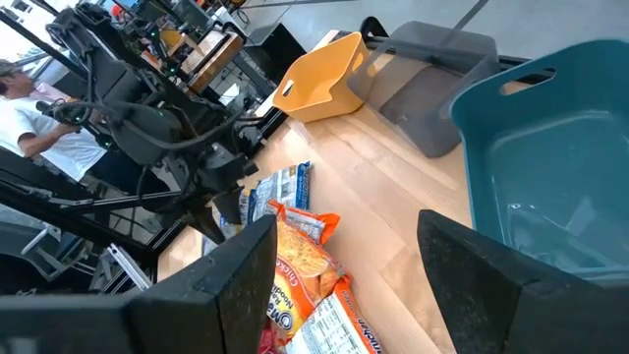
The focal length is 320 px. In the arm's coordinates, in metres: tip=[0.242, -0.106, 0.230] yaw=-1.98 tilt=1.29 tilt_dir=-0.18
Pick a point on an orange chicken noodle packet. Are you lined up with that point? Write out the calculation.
Orange chicken noodle packet: pixel (309, 273)
Where the gripper would land if lowered vertically: below the image
Offset right in the image ≈ -0.159 m
Offset up in the image ≈ 0.132 m
Image right, in the arm's axes = (cos(yaw), sin(yaw)) = (cos(-1.98), sin(-1.98)) = (-0.398, -0.917)
Image up, in the arm's axes = (-sin(yaw), cos(yaw)) = (0.917, -0.398)
Move = offset right × image right + offset up × image up = -0.159 × (-0.398, -0.917) + 0.132 × (0.917, -0.398) = (0.184, 0.093) m
Target = tip + move = (0.242, -0.106) + (0.184, 0.093) = (0.426, -0.013) m
Length of the move = √(0.184² + 0.093²) = 0.206 m
Lined up (within 0.02 m)? 0.206 ≥ 0.02, so no
